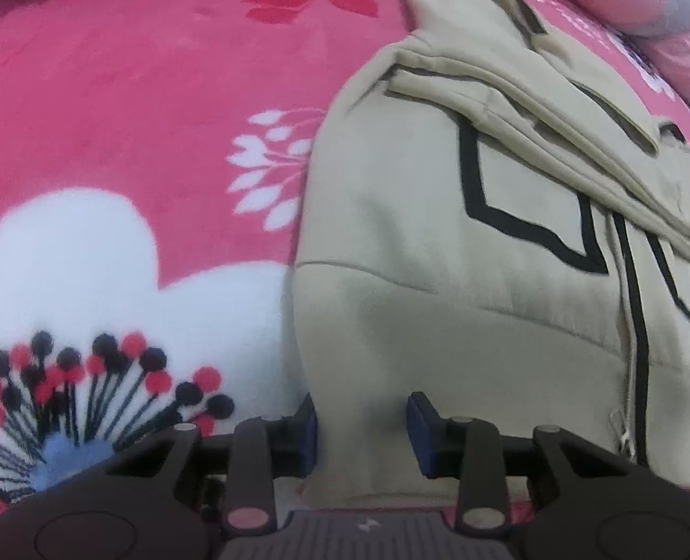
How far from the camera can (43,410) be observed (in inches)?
4.79

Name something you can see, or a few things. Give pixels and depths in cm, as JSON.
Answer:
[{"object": "beige hoodie", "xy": [415, 274], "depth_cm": 17.7}, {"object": "pink blanket", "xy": [123, 103], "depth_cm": 18.1}]

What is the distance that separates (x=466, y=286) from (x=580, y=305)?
0.085 m

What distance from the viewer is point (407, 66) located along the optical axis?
242 mm

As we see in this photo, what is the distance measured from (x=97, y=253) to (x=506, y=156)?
242 millimetres

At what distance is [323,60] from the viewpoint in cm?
23.7

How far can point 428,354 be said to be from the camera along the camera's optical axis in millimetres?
166

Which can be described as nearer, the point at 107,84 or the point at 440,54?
the point at 107,84

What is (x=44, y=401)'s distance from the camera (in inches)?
4.85

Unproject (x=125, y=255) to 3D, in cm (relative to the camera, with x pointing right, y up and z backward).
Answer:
(-9.5, 1.2, -15.6)

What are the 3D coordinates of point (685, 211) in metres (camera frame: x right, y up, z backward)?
(0.358, 0.083, -0.309)

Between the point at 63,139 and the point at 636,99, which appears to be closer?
the point at 63,139

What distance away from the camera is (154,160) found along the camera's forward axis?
0.176m

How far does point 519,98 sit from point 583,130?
0.207ft

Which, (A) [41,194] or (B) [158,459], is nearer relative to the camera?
(B) [158,459]

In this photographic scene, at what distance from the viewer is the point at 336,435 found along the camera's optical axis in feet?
0.466

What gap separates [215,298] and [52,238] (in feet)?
0.279

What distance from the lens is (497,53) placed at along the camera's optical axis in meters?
0.267
